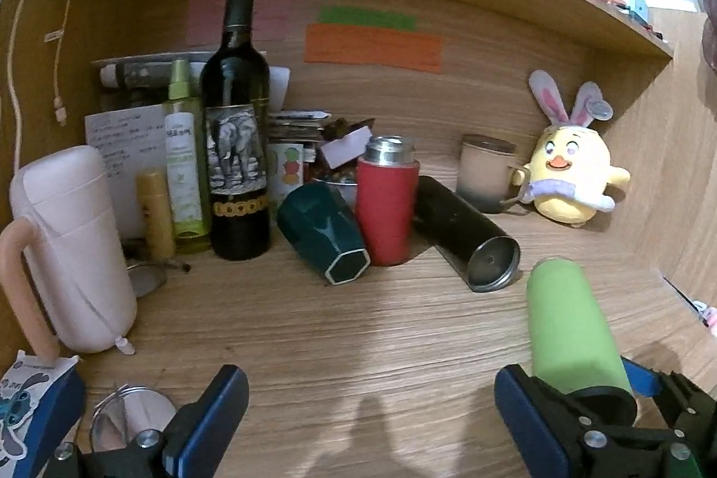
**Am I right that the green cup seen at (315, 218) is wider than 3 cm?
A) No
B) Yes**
B) Yes

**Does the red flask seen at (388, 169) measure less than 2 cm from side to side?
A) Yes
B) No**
B) No

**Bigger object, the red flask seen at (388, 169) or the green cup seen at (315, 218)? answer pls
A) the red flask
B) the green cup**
A) the red flask

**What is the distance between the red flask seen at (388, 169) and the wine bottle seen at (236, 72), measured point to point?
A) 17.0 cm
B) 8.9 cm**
A) 17.0 cm

